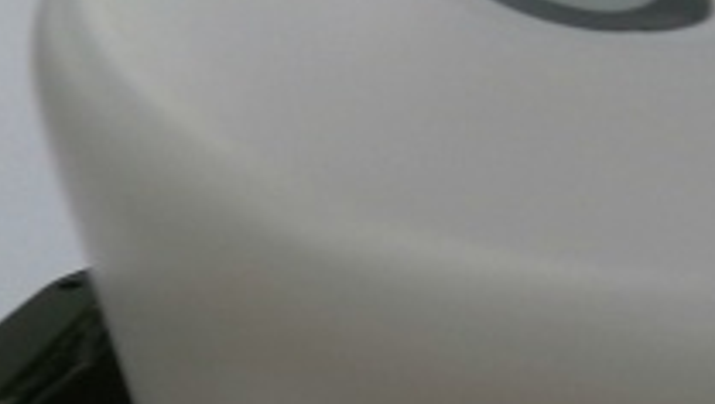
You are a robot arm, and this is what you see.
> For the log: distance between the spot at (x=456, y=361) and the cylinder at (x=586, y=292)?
9 mm
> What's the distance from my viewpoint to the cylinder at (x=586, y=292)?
46 mm
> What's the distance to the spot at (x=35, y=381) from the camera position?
72 mm
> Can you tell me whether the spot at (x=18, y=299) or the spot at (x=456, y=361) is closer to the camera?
the spot at (x=456, y=361)
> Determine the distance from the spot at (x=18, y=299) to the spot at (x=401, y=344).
177 mm
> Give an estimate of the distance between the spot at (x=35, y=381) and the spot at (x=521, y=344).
49 mm
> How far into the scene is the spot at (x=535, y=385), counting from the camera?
46 mm
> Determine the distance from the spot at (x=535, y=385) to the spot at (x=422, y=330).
8 mm
